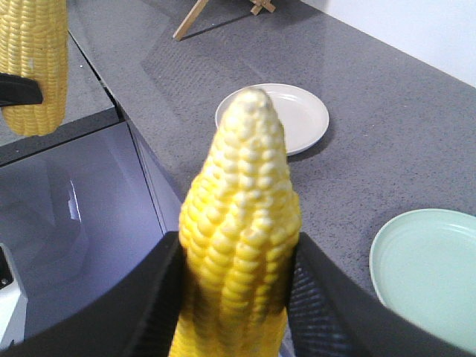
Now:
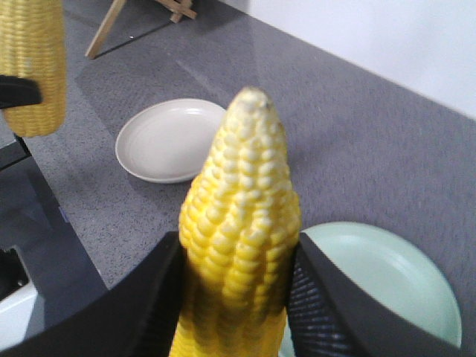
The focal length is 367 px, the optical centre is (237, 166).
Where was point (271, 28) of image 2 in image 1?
[348, 27]
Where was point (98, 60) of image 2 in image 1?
[182, 43]
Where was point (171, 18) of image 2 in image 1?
[251, 10]
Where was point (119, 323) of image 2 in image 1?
on the gripper
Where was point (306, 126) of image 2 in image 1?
[392, 120]
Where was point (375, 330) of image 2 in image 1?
on the gripper
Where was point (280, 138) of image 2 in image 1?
moved
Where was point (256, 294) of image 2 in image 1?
moved
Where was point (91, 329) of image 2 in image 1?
on the gripper
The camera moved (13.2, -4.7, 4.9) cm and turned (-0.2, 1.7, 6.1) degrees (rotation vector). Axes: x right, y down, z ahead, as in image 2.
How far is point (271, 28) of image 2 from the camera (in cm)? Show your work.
Match in image 1: (348, 27)
Lens distortion: small
Corrected for the turn = (348, 27) rotated by (0.2, -1.7, -6.1) degrees = (321, 16)
Shift in x = 321 - 271 = 50 px
Pixels from centre = 321 - 237 = 84 px
Depth = (focal length * move right - pixels from centre * move ahead) / shift = (367 * 13.2 - 84 * 4.9) / 50 = (4844.4 - 411.6) / 50 = 4432.8 / 50 = 88.7 cm
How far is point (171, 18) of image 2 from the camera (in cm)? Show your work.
Match in image 1: (251, 10)
Lens distortion: small
Corrected for the turn = (251, 10) rotated by (0.2, -1.7, -6.1) degrees = (223, 8)
Shift in x = 223 - 171 = 52 px
Pixels from centre = 223 - 237 = -14 px
Depth = (focal length * move right - pixels from centre * move ahead) / shift = (367 * 13.2 - (-14) * 4.9) / 52 = (4844.4 - (-68.6)) / 52 = 4913 / 52 = 94.5 cm
